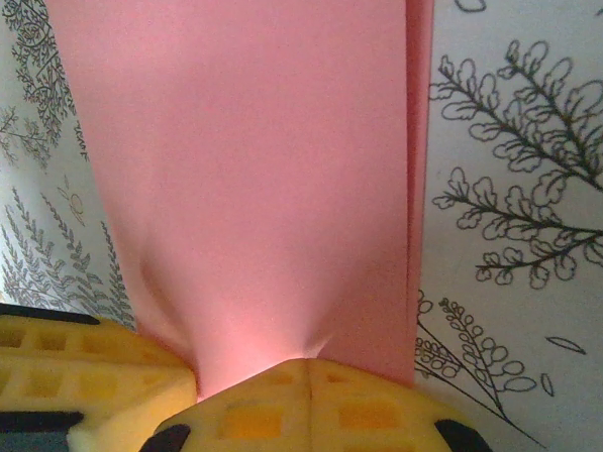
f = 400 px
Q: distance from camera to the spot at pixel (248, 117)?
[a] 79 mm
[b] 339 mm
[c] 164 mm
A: [a] 79 mm
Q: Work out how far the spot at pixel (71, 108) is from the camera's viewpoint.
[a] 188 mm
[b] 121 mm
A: [b] 121 mm
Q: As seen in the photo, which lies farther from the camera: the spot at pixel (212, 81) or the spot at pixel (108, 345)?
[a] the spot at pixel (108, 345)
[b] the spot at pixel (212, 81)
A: [a] the spot at pixel (108, 345)
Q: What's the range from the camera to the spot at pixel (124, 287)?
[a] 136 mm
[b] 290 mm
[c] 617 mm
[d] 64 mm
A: [a] 136 mm
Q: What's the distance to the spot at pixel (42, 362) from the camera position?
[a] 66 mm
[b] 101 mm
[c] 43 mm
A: [b] 101 mm
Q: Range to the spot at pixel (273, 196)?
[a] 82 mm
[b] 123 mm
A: [a] 82 mm
